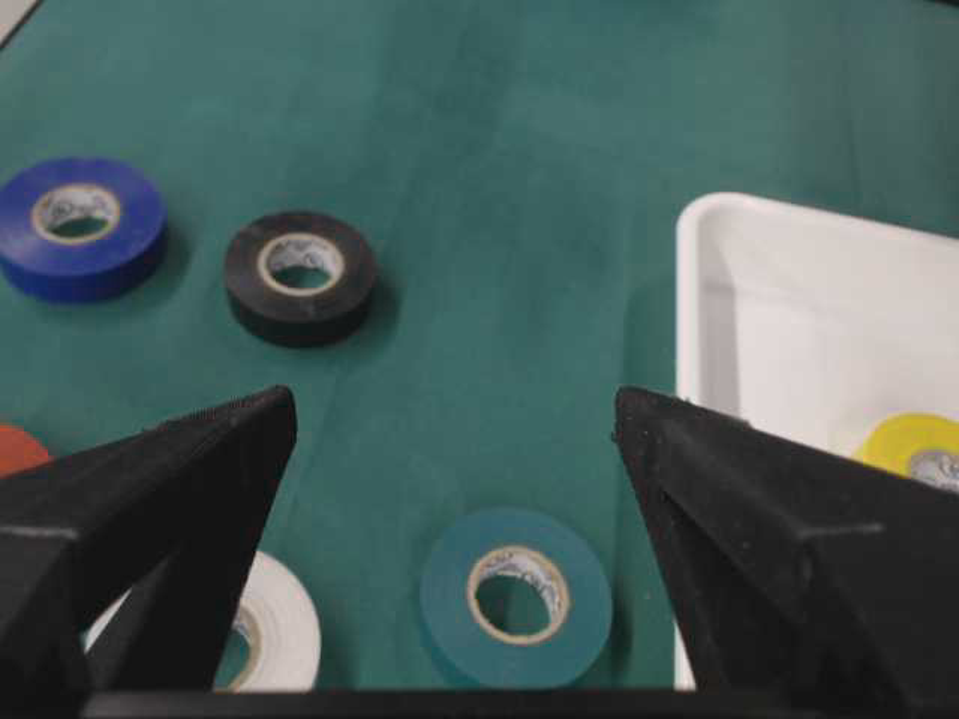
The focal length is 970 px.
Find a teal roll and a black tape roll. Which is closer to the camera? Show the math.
Teal roll: pixel (525, 545), depth ≈ 36.1 cm
Black tape roll: pixel (288, 315), depth ≈ 40.1 cm
Compare the depths: 36.1 < 40.1
Answer: teal roll
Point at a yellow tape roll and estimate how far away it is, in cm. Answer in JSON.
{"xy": [910, 445], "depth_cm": 41.0}
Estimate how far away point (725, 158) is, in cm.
53.7
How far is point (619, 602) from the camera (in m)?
0.368
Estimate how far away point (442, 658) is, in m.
0.333
